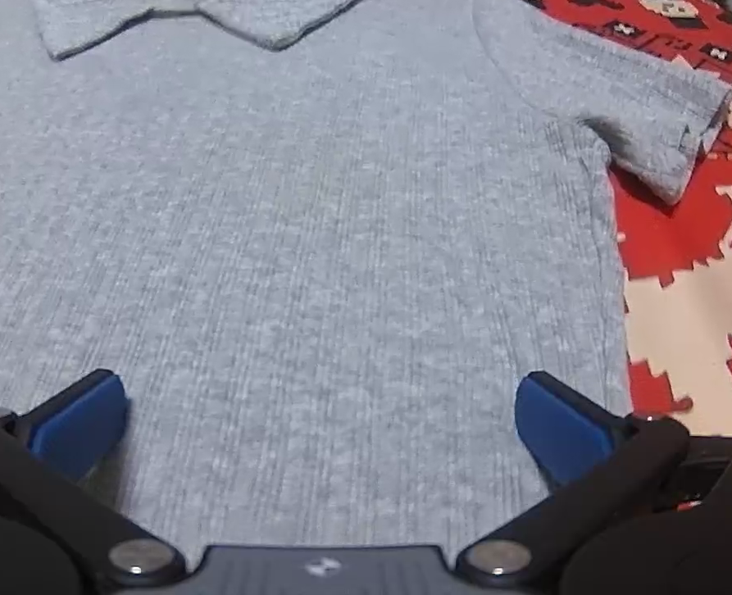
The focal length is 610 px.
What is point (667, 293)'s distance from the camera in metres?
0.189

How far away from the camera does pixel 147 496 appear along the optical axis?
13.7 centimetres

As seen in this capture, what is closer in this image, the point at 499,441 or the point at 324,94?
the point at 499,441

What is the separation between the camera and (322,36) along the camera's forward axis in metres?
0.299

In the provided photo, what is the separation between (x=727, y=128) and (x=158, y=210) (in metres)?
0.271

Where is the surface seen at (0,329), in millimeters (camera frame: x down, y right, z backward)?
(13, -114, -166)

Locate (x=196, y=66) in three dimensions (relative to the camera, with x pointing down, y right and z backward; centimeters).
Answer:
(-11.3, -8.3, -27.6)

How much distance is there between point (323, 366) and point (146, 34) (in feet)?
0.785

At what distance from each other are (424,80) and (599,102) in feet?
0.279

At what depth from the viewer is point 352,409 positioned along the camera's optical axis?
157mm

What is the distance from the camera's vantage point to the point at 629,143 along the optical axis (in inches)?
8.50

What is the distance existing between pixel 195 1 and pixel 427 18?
137 millimetres

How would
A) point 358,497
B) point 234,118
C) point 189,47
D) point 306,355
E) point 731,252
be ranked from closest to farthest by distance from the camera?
point 358,497 < point 306,355 < point 731,252 < point 234,118 < point 189,47

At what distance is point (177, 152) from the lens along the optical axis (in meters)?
0.229

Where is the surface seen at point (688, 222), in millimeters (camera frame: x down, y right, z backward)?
(-26, 127, -214)

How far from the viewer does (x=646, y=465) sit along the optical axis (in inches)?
3.11

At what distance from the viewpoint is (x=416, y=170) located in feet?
0.736

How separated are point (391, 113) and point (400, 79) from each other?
2.9cm

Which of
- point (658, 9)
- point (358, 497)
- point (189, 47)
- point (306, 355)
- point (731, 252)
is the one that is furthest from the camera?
point (658, 9)

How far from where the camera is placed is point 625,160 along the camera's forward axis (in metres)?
0.218

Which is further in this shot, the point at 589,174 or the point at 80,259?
the point at 589,174

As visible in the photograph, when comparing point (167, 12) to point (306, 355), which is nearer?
point (306, 355)

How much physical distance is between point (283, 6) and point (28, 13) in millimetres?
184
